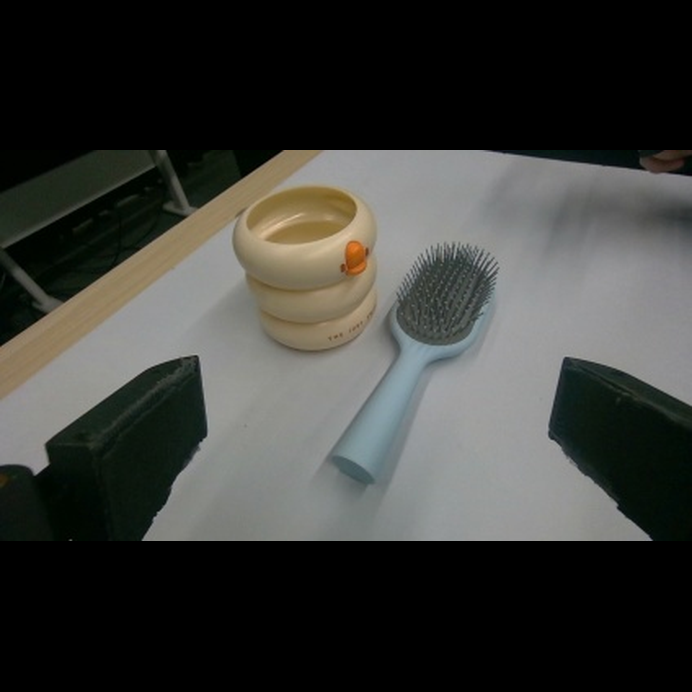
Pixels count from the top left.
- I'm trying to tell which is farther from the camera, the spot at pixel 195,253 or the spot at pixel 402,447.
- The spot at pixel 195,253.
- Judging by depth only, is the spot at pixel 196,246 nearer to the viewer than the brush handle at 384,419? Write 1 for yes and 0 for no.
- 0
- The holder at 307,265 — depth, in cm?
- 22.7cm.
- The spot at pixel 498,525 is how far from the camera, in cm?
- 20.6cm.
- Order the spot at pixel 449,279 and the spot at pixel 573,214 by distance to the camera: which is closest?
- The spot at pixel 449,279.
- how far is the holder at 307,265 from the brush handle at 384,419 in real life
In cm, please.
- 11.0cm.
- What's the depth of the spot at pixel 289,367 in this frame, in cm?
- 28.9cm.
